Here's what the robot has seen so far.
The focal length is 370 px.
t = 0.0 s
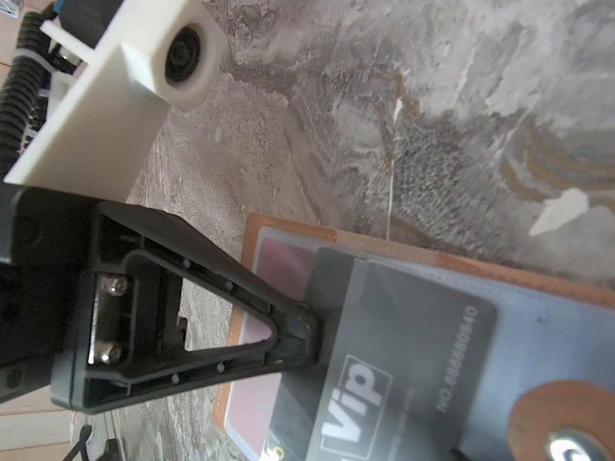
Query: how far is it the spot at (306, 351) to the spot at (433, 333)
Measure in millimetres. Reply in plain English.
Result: About 43mm apart.
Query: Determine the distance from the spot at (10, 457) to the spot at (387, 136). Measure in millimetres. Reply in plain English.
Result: approx 744mm
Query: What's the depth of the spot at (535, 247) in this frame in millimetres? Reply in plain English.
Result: 94mm, roughly.
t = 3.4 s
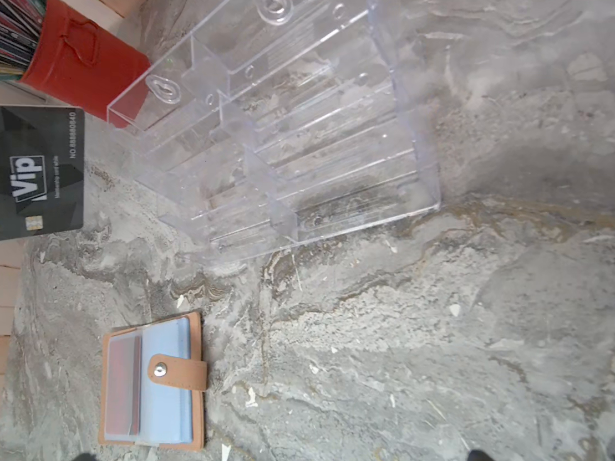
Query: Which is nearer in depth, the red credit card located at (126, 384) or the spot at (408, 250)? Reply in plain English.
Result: Pretty sure it's the spot at (408, 250).
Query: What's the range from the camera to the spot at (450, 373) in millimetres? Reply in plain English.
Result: Estimated at 197mm.
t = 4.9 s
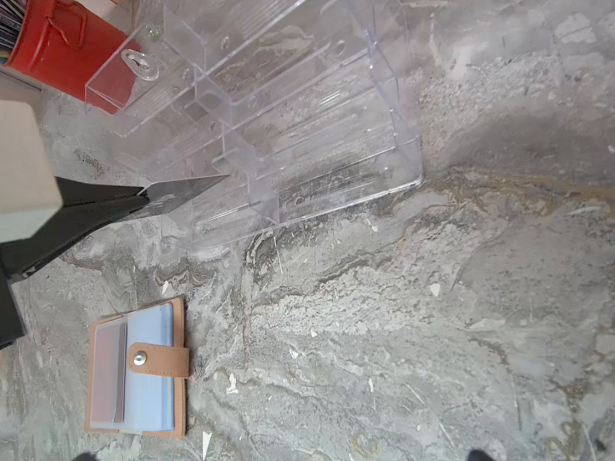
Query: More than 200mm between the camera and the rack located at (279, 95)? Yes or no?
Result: Yes
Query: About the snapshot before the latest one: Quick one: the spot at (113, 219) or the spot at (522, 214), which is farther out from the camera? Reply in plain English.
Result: The spot at (113, 219) lies farther out.
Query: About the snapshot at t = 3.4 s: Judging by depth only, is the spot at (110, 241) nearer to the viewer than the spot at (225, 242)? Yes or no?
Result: No
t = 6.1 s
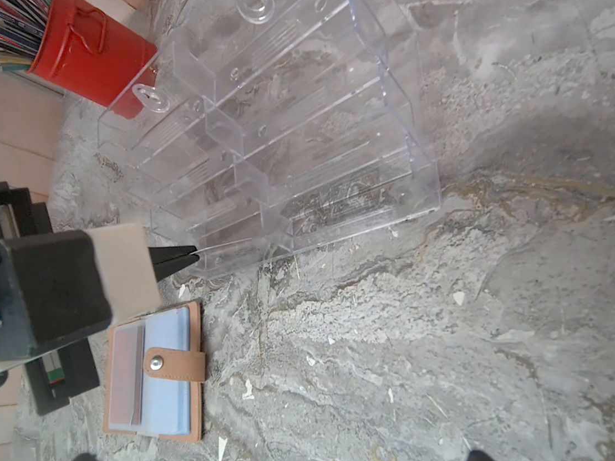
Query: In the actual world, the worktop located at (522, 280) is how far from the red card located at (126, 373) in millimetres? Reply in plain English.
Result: My estimate is 344mm.
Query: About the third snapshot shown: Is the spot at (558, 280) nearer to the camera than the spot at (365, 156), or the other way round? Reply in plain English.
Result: I'd say the spot at (558, 280).
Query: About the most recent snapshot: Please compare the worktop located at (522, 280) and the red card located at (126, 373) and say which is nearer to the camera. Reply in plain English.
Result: The worktop is the nearer one.
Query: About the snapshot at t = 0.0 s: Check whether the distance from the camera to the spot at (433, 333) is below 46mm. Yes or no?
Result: No
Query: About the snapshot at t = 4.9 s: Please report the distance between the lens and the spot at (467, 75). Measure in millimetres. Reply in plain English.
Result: Roughly 208mm from the viewpoint.
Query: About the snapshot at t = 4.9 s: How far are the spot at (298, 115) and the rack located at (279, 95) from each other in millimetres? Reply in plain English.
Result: About 29mm.
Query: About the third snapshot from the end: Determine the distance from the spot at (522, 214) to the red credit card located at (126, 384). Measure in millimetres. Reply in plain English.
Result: About 359mm, straight-line.
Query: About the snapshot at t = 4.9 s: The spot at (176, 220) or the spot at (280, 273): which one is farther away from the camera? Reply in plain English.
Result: The spot at (176, 220), it's more distant.
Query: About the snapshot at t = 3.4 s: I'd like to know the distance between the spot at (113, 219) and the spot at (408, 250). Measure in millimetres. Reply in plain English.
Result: It's about 379mm.
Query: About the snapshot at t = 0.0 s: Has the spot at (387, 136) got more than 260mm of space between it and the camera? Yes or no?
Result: No
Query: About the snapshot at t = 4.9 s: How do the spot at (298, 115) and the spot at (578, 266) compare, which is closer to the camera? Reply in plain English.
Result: Closer: the spot at (578, 266)
